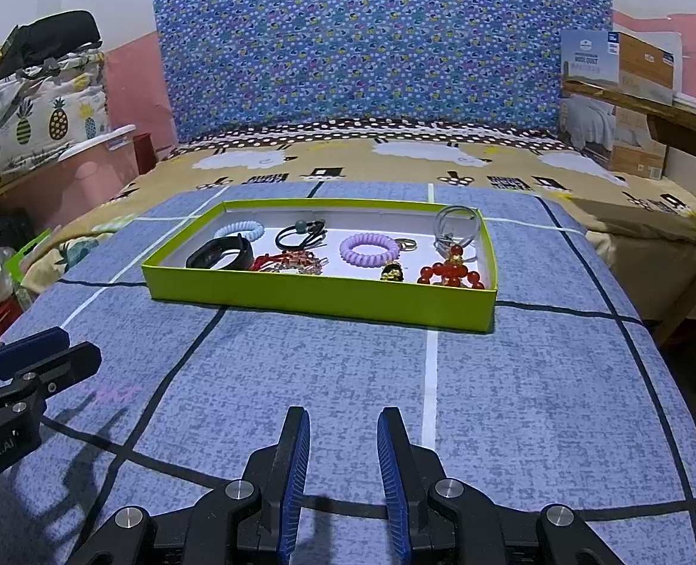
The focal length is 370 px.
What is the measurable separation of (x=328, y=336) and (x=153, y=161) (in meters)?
1.502

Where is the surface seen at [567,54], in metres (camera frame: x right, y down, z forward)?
(0.862, -0.939, 1.056)

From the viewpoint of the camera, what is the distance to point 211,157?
1106mm

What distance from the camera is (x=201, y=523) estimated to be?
5.6 centimetres

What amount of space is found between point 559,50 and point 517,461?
1.644 metres

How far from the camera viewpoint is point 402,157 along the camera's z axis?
0.951m

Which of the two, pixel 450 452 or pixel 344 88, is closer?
pixel 450 452

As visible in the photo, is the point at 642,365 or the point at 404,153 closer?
the point at 642,365

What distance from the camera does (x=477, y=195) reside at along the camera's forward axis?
1.514 ft

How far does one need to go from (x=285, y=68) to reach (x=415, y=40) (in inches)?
20.91

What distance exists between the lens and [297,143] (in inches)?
46.63

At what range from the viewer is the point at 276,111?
1.413 metres

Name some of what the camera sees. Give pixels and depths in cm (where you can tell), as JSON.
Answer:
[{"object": "green tray", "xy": [320, 294], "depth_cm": 24.8}, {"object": "black band", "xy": [219, 254]}, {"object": "purple coil bracelet", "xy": [370, 249]}]

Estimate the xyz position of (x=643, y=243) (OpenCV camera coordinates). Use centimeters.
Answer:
(56.1, -9.5, 53.1)

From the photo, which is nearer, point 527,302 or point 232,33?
point 527,302

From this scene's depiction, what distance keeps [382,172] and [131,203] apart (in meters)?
0.604

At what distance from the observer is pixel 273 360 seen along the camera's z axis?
222 mm

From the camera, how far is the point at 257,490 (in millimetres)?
68
